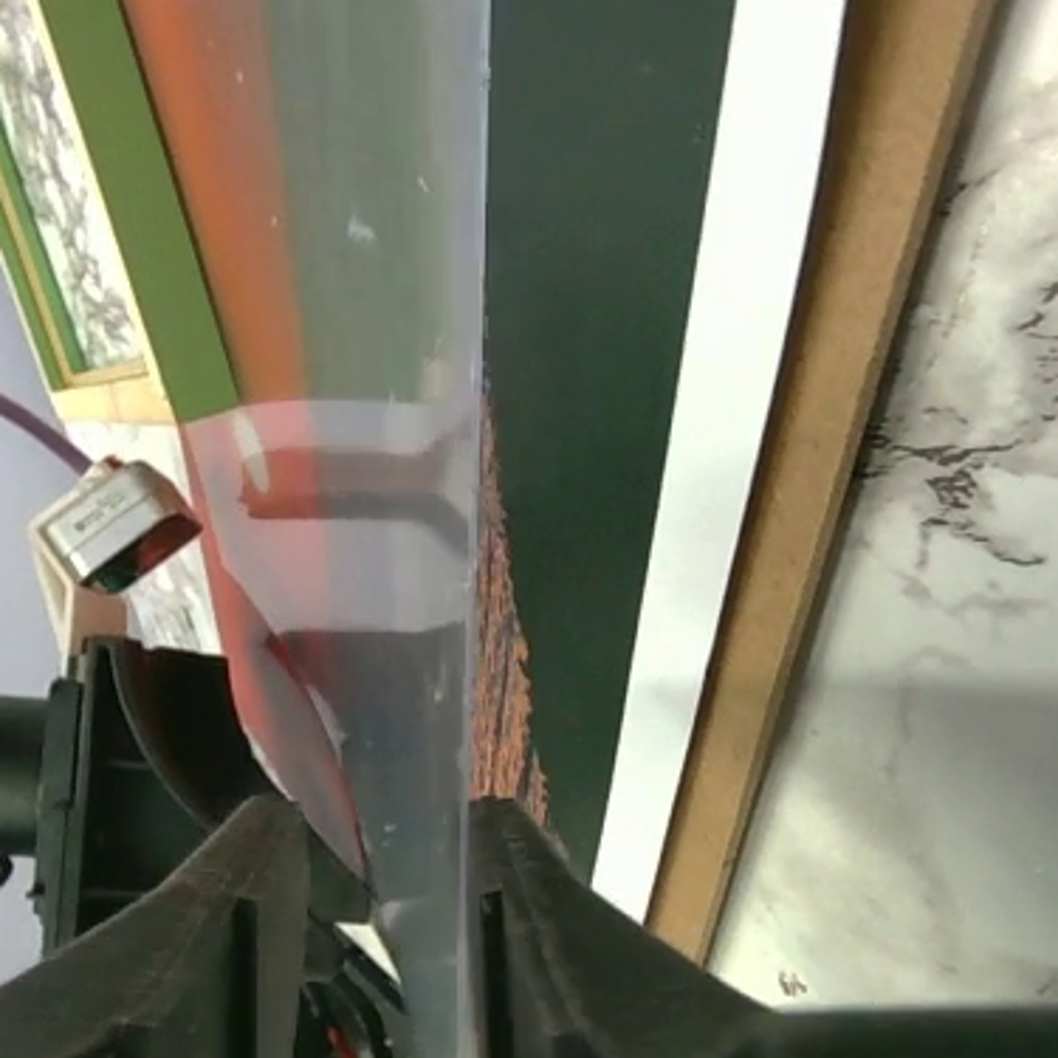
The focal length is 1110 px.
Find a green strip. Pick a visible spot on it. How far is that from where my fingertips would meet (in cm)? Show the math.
Where the fingertips would meet: at (385, 818), depth ≈ 14.9 cm
Green strip: at (100, 66), depth ≈ 28.5 cm
Forward = object depth - fingertip depth = 28.5 - 14.9 = 13.6 cm
Right of the fingertips ≈ -8.0 cm
Down from the fingertips ≈ -17.7 cm
Distance = √(forward² + right² + down²) = √(13.6² + (-8.0)² + (-17.7)²) = 23.7 cm
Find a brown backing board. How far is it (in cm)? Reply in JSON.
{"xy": [909, 38], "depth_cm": 9.6}
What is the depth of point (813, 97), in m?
0.108
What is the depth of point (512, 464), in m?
0.194
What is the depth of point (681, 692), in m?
0.168
